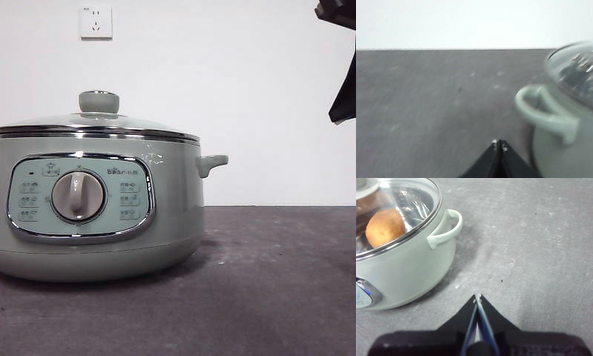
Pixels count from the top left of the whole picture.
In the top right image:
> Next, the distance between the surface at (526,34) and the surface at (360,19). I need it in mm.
456
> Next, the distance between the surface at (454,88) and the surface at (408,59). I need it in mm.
213
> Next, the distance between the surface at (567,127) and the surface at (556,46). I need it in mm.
631
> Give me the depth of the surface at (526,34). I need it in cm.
76.6
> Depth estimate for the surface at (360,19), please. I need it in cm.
73.1
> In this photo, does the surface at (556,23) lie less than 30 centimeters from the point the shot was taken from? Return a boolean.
False
